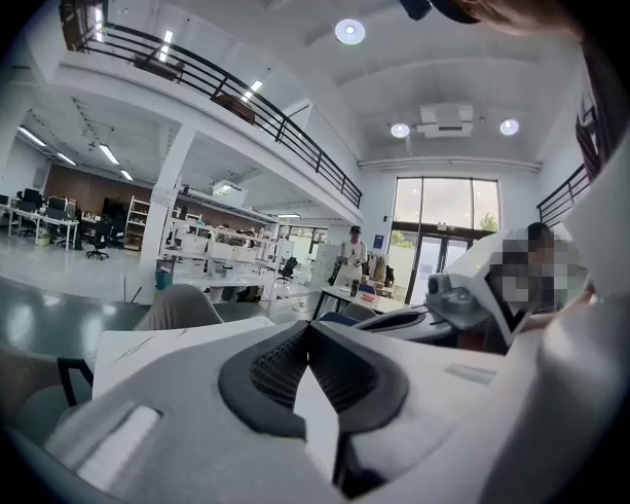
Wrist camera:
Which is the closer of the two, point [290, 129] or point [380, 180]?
point [290, 129]
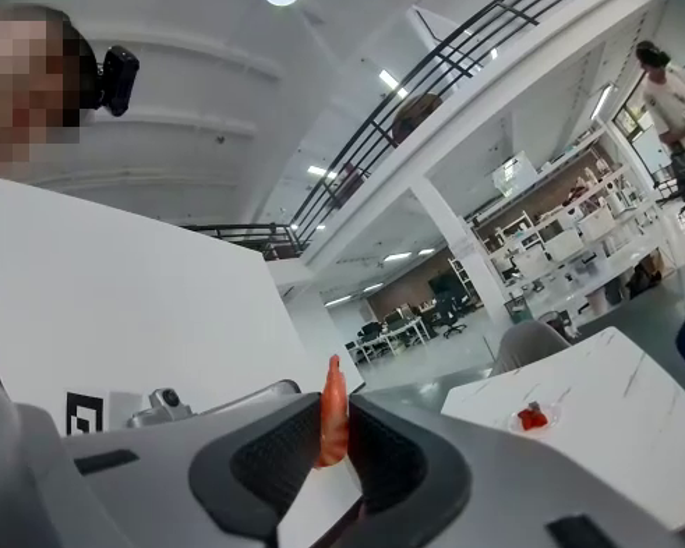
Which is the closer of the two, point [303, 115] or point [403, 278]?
point [303, 115]
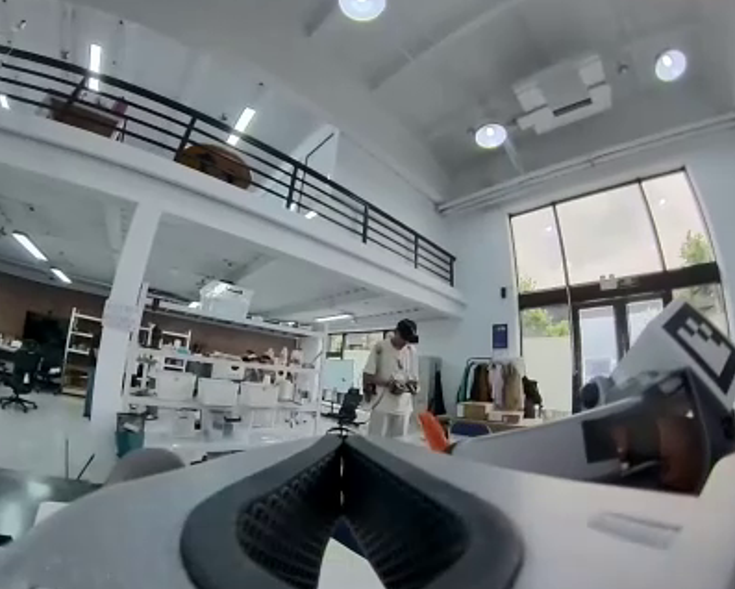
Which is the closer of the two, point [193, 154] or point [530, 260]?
point [193, 154]
